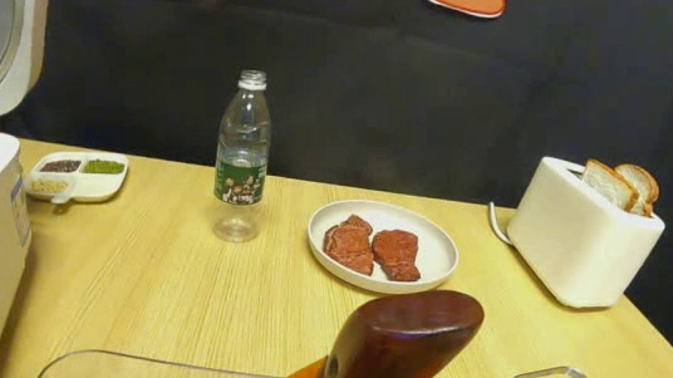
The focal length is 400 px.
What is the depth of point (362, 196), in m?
0.67
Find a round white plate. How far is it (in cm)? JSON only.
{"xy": [388, 216], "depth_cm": 57.7}
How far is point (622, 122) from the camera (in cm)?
71.8
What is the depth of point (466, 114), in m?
0.69
